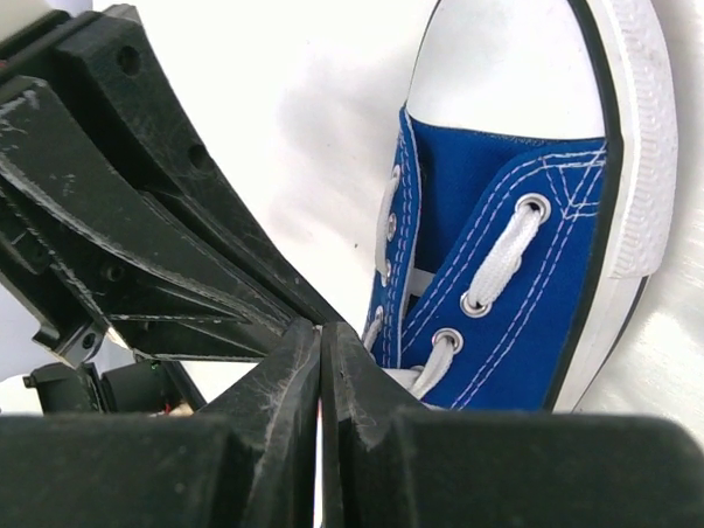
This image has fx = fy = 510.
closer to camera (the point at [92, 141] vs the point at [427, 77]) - the point at [92, 141]
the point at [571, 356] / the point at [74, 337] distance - 16.7 centimetres
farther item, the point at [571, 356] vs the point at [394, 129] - the point at [394, 129]
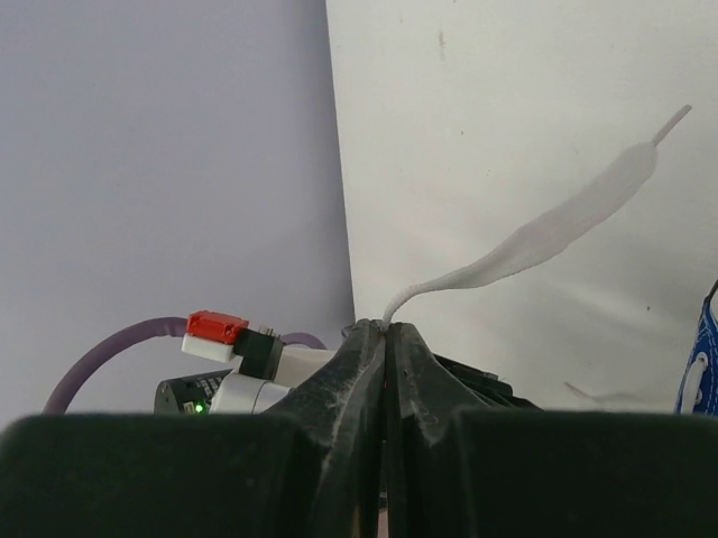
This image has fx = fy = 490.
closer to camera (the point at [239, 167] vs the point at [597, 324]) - the point at [597, 324]
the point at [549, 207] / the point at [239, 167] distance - 48.0 centimetres
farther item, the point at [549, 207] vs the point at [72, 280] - the point at [72, 280]
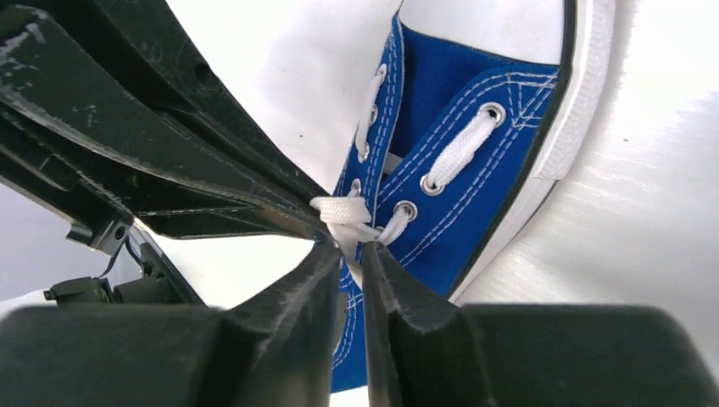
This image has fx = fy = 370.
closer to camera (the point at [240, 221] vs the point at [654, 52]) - the point at [654, 52]
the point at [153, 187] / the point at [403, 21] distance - 12.3 centimetres
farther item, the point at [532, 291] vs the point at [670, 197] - the point at [532, 291]
